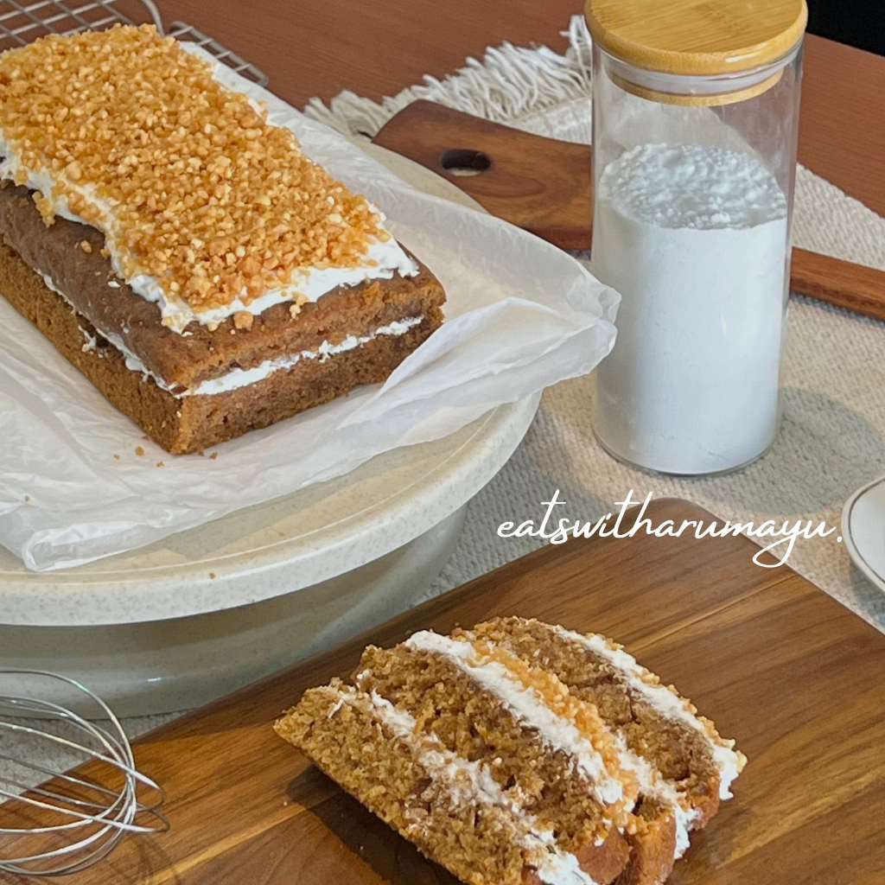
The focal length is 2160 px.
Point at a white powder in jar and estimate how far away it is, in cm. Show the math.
Position in the image: (690, 306)
Endpoints: (688, 474), (690, 144)
Apparent size = √((690 - 688)² + (474 - 144)²) = 330 px
Real size ≈ 11.5 cm
Distance = focal length × real size / apparent size = 2160 × 11.5 / 330 = 75.3 cm
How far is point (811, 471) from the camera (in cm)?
78.6
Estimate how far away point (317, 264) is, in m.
0.715
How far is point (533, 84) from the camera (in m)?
0.994
